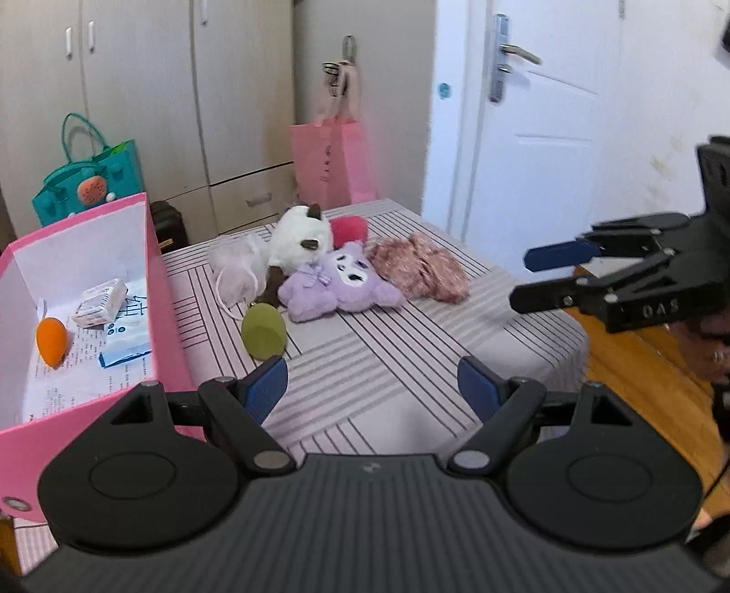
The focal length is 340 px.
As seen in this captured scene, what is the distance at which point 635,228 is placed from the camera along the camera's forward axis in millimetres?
193

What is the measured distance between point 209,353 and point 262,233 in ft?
0.742

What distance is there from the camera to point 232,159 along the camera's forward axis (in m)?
1.036

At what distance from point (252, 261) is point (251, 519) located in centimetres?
31.0

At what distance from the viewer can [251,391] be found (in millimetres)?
109

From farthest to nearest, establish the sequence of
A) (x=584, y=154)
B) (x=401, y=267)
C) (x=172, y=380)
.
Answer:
1. (x=584, y=154)
2. (x=401, y=267)
3. (x=172, y=380)

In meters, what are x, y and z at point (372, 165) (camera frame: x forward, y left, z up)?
(0.849, -0.010, 0.303)

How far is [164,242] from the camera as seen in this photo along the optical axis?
2.635ft

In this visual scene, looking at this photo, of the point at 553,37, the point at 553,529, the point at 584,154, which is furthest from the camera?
the point at 584,154

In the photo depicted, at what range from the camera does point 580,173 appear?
104.0 centimetres

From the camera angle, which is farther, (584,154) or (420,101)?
(584,154)

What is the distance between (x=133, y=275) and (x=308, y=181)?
72.6cm

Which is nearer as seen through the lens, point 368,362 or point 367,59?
point 368,362

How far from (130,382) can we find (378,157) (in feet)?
2.474

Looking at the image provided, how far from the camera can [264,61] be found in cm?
92.0

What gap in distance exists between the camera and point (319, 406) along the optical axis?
249 mm

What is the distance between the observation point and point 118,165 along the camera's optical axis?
2.101 feet

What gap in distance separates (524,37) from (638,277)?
80.4cm

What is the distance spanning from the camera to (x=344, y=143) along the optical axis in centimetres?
77.8

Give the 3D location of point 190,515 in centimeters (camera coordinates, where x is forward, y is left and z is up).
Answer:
(4.0, 2.9, -3.8)

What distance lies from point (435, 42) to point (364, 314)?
563 mm

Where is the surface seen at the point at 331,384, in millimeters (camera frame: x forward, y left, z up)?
(267, 30, -83)
